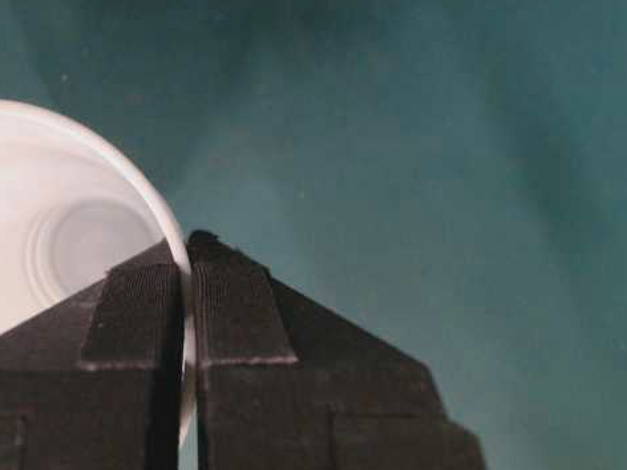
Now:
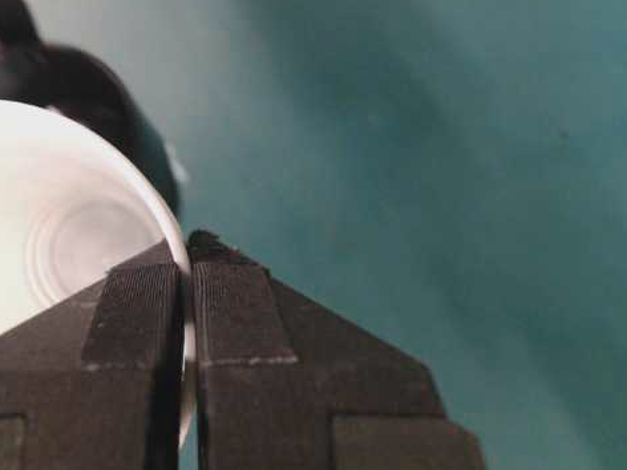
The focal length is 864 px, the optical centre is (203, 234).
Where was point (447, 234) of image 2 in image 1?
[464, 62]
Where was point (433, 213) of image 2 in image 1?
[449, 27]
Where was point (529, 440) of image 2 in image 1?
[528, 357]
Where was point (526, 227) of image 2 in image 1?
[581, 63]
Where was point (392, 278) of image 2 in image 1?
[376, 121]
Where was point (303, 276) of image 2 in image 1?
[246, 107]
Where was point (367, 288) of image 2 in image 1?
[337, 134]
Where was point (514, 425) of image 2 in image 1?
[513, 337]
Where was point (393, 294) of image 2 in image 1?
[375, 145]
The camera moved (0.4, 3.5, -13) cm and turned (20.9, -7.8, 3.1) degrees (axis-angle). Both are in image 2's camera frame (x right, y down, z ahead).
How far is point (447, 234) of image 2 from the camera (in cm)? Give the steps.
Same point in image 1: (464, 62)
Lens distortion: small
With the camera's turn undone = (464, 62) rotated by (-20.9, 7.8, -3.1) degrees = (595, 363)
Disparity in x = 595 − 447 = 148 px
Pixels from centre = 595 − 203 = 392 px
Depth = (focal length × move right − pixels from centre × move ahead) ÷ disparity = (864 × 0.4 − 392 × (-13)) ÷ 148 = (345.6 − (-5096)) ÷ 148 = 5441.6 ÷ 148 = 36.8 cm
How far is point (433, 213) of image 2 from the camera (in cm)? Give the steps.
Same point in image 1: (449, 27)
Lens distortion: small
With the camera's turn undone = (449, 27) rotated by (-20.9, 7.8, -3.1) degrees = (572, 328)
Disparity in x = 572 − 433 = 139 px
Pixels from centre = 572 − 203 = 369 px
Depth = (focal length × move right − pixels from centre × move ahead) ÷ disparity = (864 × 0.4 − 369 × (-13)) ÷ 139 = (345.6 − (-4797)) ÷ 139 = 5142.6 ÷ 139 = 37.0 cm
